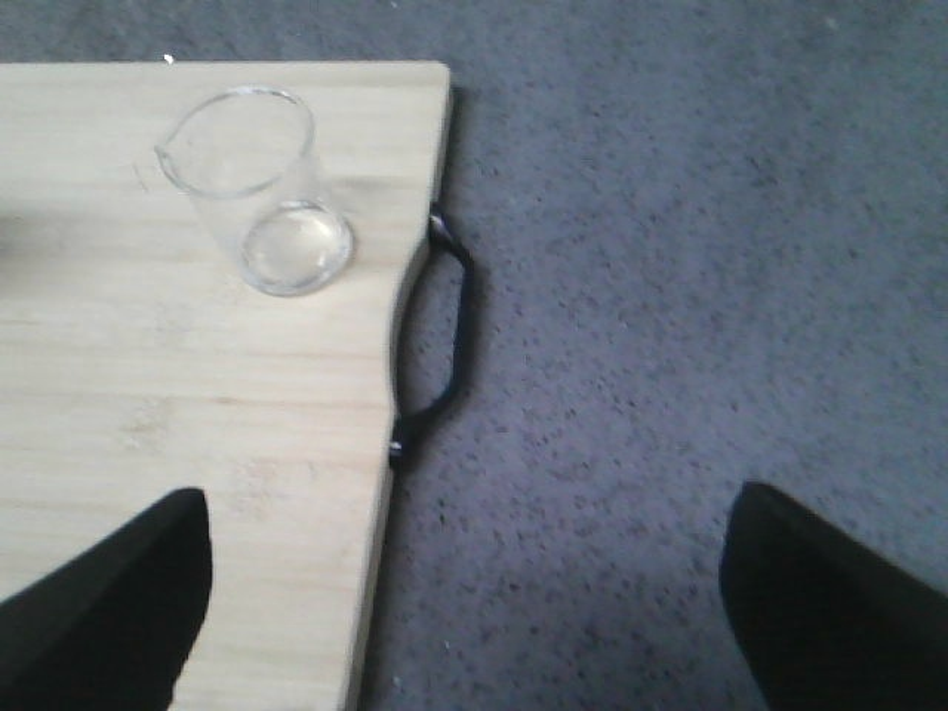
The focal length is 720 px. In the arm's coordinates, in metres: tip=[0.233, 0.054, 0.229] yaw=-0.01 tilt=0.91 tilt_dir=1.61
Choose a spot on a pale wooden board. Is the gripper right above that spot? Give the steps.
Pale wooden board: at (156, 376)
Spot straight below the gripper: (510, 649)
Gap right in the picture ≈ -0.119 m
Gap up in the picture ≈ 0.091 m
Picture right, in the arm's axes = (cos(yaw), sin(yaw)) = (cos(-0.01), sin(-0.01)) = (1.000, -0.010)
Picture up, in the arm's axes = (-sin(yaw), cos(yaw)) = (0.010, 1.000)
Move = gap right × picture right + gap up × picture up = -0.119 × (1.000, -0.010) + 0.091 × (0.010, 1.000) = (-0.118, 0.092) m
New position = tip + move = (0.233, 0.054) + (-0.118, 0.092) = (0.115, 0.146) m
Distance to move = √((-0.118)² + 0.092²) = 0.150 m
Lined up (within 0.02 m)? 0.150 ≥ 0.02, so no
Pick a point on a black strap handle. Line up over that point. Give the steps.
Black strap handle: at (409, 428)
Spot straight below the gripper: (510, 649)
Gap right in the picture ≈ -0.030 m
Gap up in the picture ≈ 0.068 m
Picture right, in the arm's axes = (cos(yaw), sin(yaw)) = (cos(-0.01), sin(-0.01)) = (1.000, -0.010)
Picture up, in the arm's axes = (-sin(yaw), cos(yaw)) = (0.010, 1.000)
Move = gap right × picture right + gap up × picture up = -0.030 × (1.000, -0.010) + 0.068 × (0.010, 1.000) = (-0.029, 0.068) m
New position = tip + move = (0.233, 0.054) + (-0.029, 0.068) = (0.204, 0.122) m
Distance to move = √((-0.029)² + 0.068²) = 0.074 m
Already lined up (within 0.02 m)? 0.074 ≥ 0.02, so no
